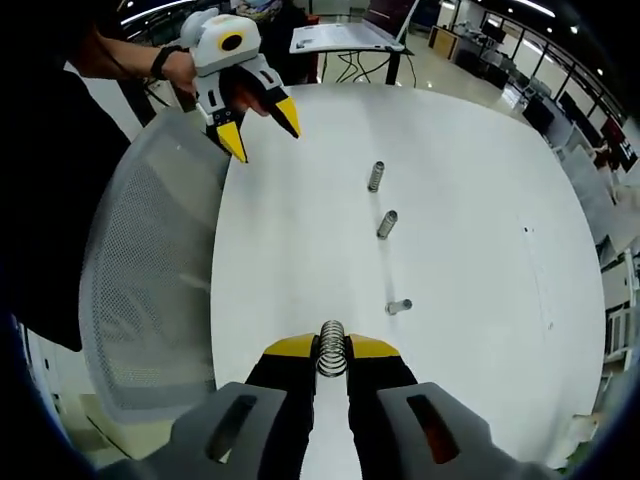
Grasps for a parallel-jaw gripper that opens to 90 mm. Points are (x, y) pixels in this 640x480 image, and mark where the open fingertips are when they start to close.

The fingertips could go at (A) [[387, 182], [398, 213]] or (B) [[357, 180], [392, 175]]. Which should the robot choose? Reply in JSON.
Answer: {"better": "B", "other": "finger_hits_object"}

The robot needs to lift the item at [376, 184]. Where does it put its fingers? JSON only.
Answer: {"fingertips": [[362, 181], [389, 177]]}

